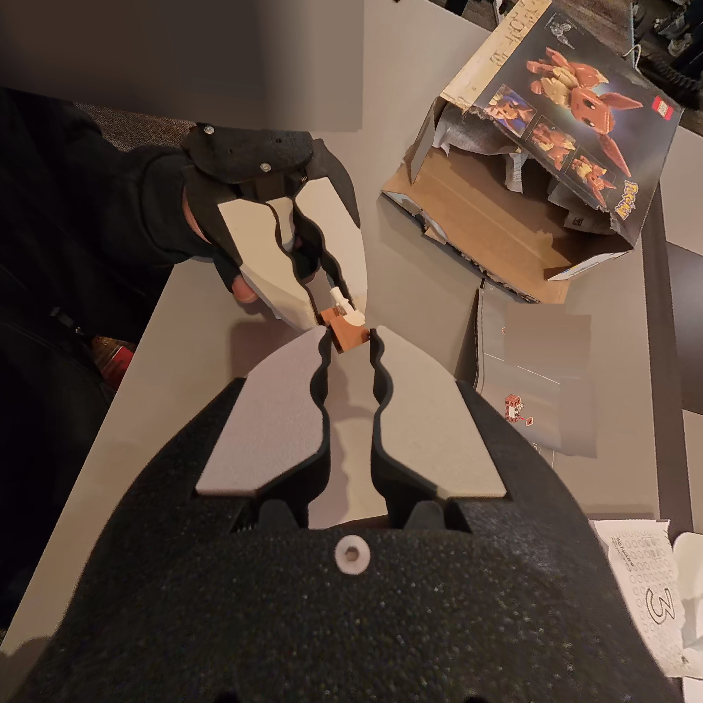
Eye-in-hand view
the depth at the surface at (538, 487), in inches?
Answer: around 2.6 in
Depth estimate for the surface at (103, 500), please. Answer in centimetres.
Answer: around 22.2 cm
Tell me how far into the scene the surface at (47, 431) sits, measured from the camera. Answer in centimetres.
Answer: around 24.6 cm
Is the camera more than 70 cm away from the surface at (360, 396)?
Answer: no
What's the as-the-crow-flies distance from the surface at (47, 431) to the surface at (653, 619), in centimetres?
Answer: around 55.5 cm
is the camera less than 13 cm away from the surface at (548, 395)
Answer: no
